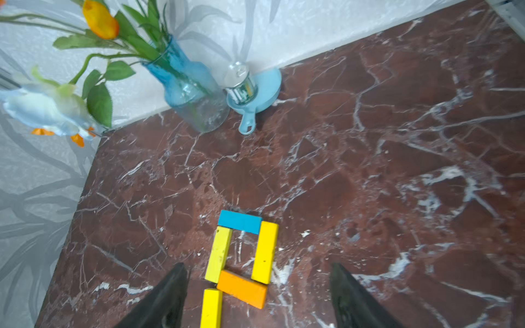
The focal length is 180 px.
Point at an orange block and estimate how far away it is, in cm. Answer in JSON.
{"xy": [243, 288], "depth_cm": 31.3}
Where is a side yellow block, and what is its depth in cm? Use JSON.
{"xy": [212, 301], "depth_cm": 32.3}
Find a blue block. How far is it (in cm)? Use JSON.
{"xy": [238, 221], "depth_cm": 36.0}
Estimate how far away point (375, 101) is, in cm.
36.5
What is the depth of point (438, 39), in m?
0.366
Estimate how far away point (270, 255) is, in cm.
31.6
